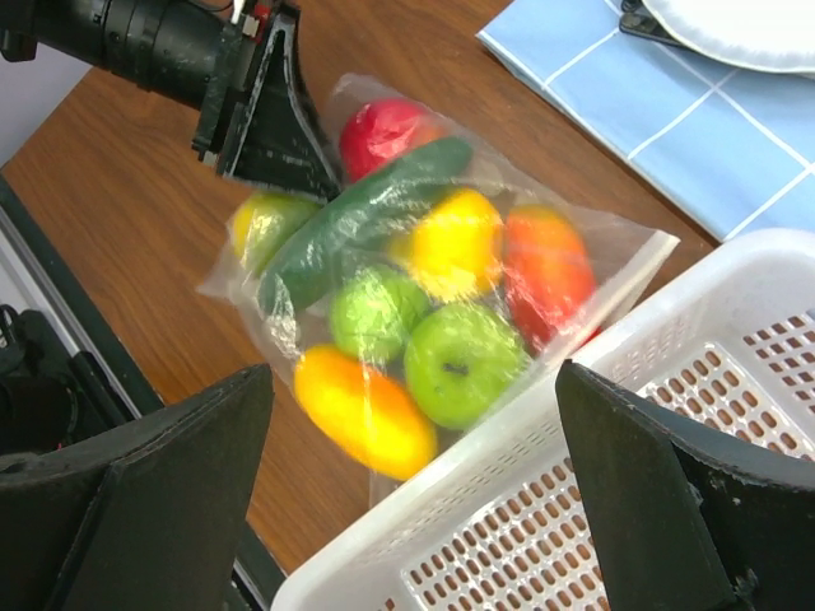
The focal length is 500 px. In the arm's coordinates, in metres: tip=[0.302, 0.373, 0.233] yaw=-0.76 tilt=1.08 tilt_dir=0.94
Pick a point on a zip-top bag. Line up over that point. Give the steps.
Zip-top bag: at (419, 285)
Where the gripper would land: (476, 391)
Offset right in the picture ≈ -0.033 m
Offset up in the picture ≈ 0.064 m
Picture right, in the arm's axes = (cos(yaw), sin(yaw)) = (cos(-0.76), sin(-0.76)) = (0.725, -0.689)
Picture up, in the arm's axes = (-sin(yaw), cos(yaw)) = (0.689, 0.725)
Move = offset right × picture right + offset up × picture up = -0.033 × (0.725, -0.689) + 0.064 × (0.689, 0.725) = (0.020, 0.069) m
New position = tip + move = (0.302, 0.373) + (0.020, 0.069) = (0.322, 0.442) m
Length of the move = √(0.020² + 0.069²) = 0.072 m
Lined up to begin with (within 0.02 m)? 0.072 ≥ 0.02, so no
